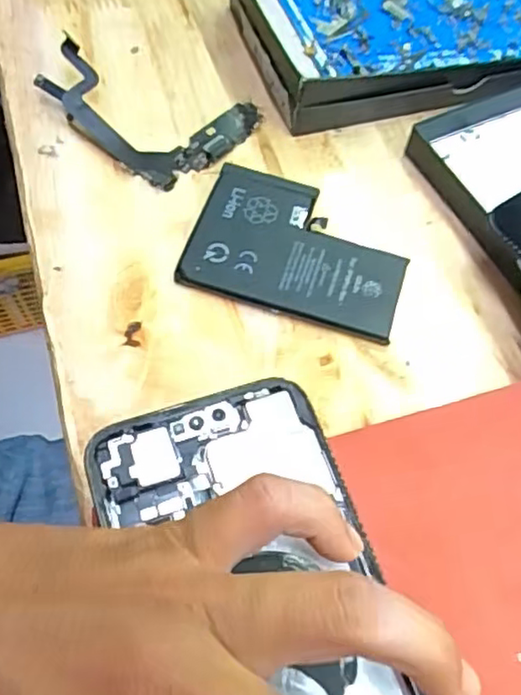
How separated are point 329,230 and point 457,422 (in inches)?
3.88

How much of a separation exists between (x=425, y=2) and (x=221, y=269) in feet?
0.613

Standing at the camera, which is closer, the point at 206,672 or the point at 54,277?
the point at 206,672

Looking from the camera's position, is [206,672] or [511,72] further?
[511,72]

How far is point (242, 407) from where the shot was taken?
22.2 centimetres

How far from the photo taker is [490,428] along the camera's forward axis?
0.765 ft

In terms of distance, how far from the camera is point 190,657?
0.132 meters

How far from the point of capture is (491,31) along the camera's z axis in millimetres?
326

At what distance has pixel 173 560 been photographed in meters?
0.154

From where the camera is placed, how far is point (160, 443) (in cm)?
21.5

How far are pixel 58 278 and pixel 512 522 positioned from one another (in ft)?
0.639

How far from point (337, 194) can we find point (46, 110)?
0.455ft

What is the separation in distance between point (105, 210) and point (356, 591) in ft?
0.662

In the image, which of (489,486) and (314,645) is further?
(489,486)

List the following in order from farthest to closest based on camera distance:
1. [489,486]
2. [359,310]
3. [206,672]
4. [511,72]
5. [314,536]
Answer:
1. [511,72]
2. [359,310]
3. [489,486]
4. [314,536]
5. [206,672]

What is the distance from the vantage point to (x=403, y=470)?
0.731 ft

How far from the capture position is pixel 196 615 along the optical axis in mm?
140

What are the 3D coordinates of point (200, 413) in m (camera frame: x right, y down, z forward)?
(-0.020, 0.023, 0.219)

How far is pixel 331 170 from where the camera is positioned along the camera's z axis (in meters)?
0.297

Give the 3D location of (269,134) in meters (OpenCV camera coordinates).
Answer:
(0.005, -0.100, 0.306)

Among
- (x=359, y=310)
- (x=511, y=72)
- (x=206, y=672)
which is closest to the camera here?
(x=206, y=672)

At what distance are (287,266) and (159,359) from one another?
0.209 ft

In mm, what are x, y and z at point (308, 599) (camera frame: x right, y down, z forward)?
(11, 56, 140)
